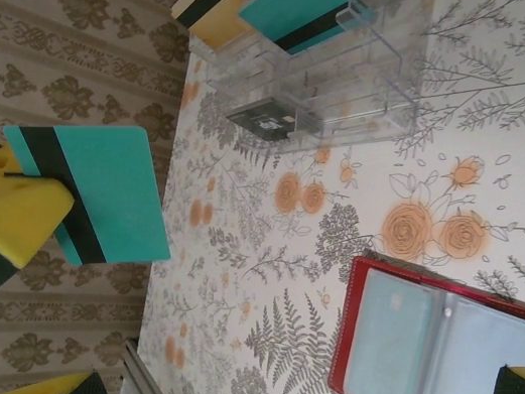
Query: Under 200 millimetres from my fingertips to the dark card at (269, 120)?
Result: no
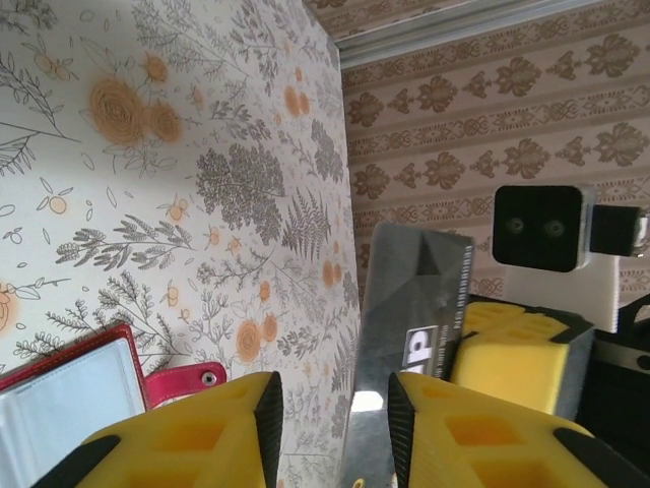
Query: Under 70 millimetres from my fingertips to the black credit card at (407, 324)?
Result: yes
